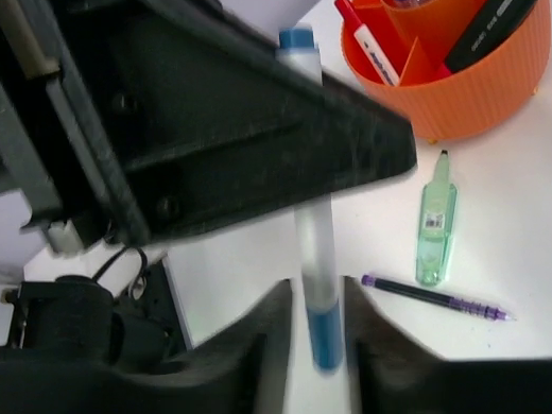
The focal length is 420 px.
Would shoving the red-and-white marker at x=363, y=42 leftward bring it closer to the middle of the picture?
Yes

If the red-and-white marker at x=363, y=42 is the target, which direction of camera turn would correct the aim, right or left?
Right

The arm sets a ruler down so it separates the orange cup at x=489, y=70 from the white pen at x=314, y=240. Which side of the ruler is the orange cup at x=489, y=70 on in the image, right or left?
Right

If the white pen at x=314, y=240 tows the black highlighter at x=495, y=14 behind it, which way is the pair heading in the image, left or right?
Left

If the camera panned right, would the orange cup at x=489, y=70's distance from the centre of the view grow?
No

